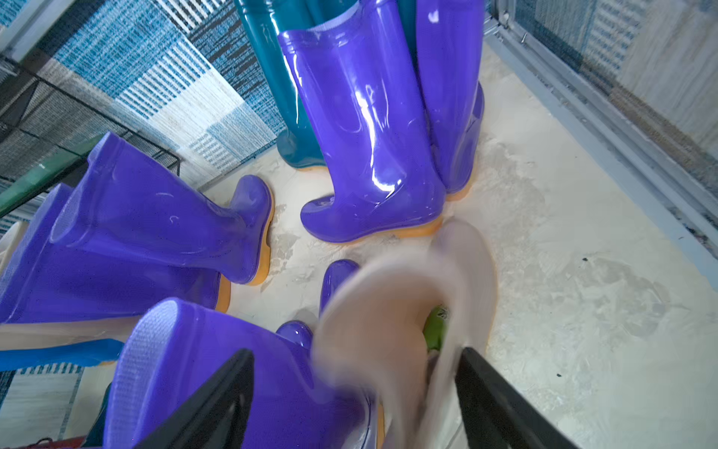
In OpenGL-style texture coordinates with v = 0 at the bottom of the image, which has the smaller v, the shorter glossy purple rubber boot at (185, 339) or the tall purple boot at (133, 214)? the shorter glossy purple rubber boot
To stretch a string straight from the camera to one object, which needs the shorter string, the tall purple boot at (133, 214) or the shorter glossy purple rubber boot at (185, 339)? the shorter glossy purple rubber boot
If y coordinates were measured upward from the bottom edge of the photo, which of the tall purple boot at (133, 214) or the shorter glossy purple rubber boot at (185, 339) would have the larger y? the tall purple boot
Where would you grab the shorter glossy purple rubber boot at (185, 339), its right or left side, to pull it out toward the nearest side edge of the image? left
